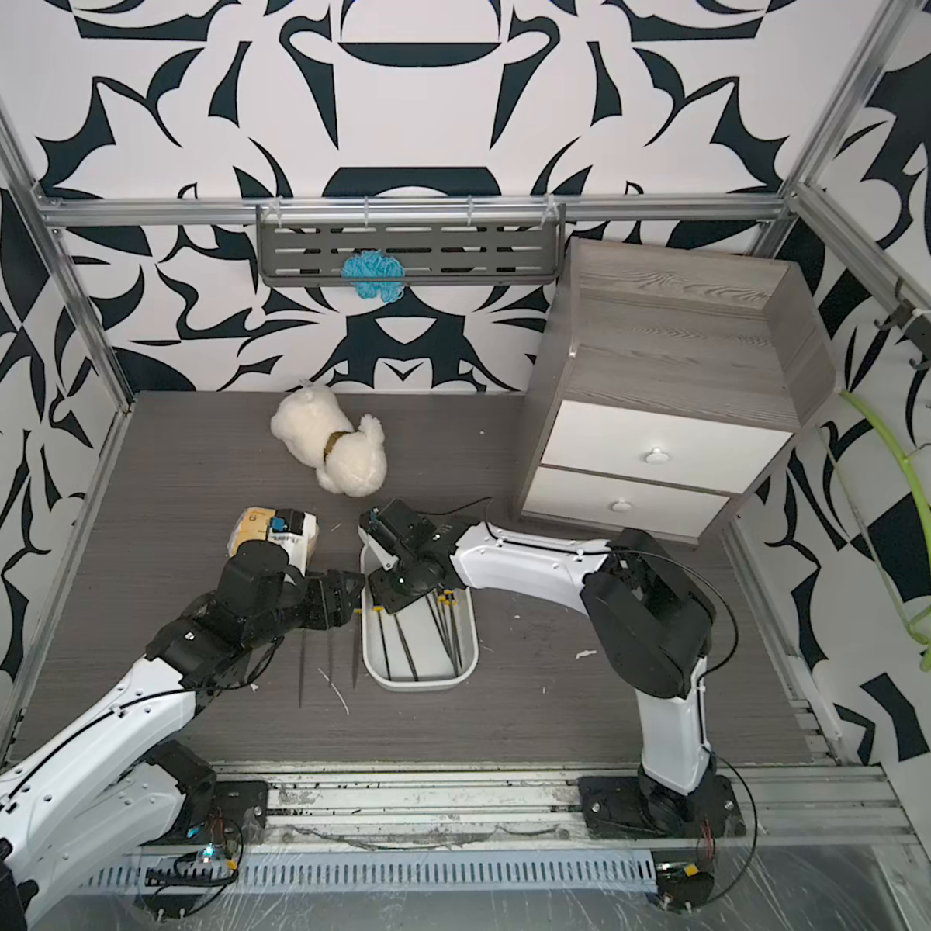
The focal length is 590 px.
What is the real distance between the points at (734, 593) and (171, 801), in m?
0.88
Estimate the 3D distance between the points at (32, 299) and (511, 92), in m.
0.81
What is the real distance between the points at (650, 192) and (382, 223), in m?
0.44
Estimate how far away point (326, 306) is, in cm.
110.5
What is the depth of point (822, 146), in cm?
86.1
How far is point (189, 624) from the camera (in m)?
0.60
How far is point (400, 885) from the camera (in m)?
0.71
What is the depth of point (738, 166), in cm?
91.5
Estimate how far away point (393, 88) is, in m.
0.82
